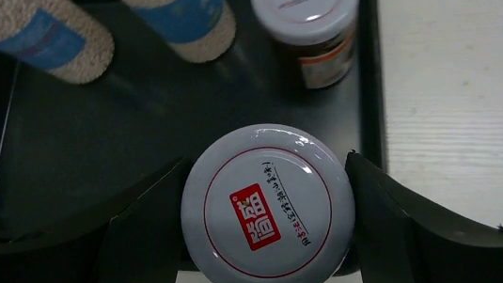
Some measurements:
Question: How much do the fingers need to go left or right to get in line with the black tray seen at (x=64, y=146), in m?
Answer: 0.180 left

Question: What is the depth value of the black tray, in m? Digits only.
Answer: 0.312

